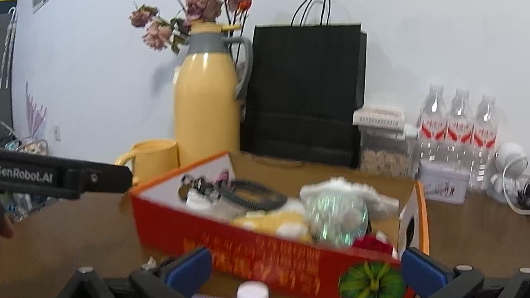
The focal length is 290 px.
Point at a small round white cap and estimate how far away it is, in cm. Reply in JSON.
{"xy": [253, 295], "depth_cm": 24.9}
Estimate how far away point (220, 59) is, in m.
0.514
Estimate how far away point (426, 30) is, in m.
0.569
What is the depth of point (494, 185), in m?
0.580
